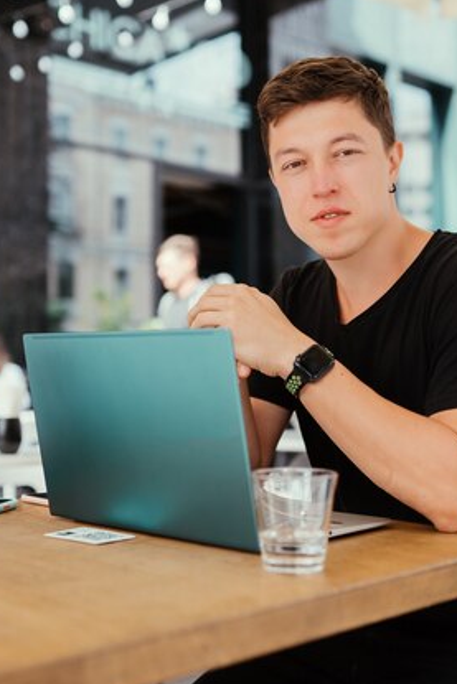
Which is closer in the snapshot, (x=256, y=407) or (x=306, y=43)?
(x=256, y=407)

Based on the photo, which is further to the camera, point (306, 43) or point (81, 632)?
point (306, 43)

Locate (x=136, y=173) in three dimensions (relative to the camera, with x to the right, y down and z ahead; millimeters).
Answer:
(-712, -1297, 7775)

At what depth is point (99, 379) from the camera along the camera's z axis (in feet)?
3.95

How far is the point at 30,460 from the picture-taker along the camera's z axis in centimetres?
290

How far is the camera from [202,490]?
112 cm

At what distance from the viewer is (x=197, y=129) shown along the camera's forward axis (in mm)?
8135

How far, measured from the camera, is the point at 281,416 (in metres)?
1.65

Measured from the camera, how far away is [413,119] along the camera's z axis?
9204mm

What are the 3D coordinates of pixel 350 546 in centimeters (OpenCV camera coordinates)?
(14, 23, 114)

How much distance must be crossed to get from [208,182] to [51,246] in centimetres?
162

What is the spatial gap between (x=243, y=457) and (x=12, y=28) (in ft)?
22.2

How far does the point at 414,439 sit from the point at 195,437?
10.4 inches

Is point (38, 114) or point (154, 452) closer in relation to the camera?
point (154, 452)

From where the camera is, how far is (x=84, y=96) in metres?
7.54

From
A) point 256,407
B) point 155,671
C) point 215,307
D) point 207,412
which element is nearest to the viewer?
point 155,671

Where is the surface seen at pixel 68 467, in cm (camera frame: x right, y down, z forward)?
(-21, 16, 133)

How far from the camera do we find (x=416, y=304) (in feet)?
4.67

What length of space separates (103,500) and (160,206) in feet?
22.0

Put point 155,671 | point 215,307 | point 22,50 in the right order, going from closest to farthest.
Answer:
point 155,671 < point 215,307 < point 22,50

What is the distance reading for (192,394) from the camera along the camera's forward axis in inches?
42.8

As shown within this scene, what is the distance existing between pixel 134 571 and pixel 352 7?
8203 millimetres

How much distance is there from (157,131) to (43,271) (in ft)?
4.95
